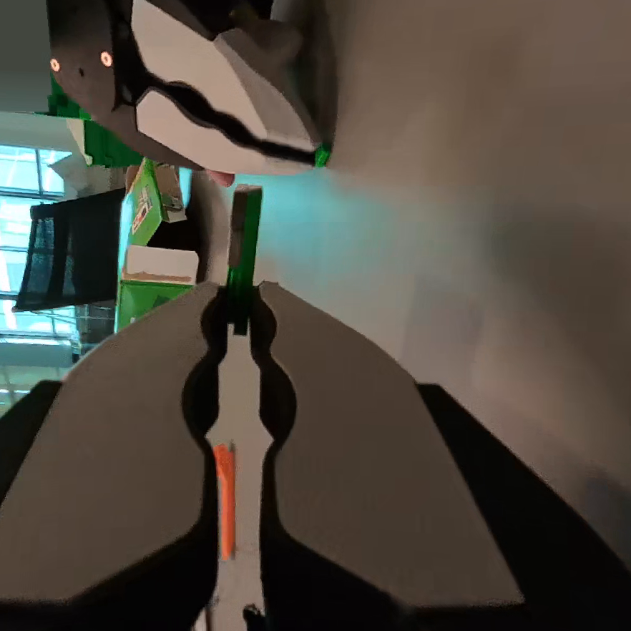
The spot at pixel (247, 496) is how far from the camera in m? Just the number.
0.337
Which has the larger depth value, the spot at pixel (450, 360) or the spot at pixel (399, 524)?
spot at pixel (450, 360)
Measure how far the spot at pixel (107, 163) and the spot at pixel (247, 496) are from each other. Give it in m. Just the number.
0.607
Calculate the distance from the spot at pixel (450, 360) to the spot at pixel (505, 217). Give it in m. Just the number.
0.037
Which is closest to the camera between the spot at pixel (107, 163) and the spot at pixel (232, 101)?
spot at pixel (232, 101)
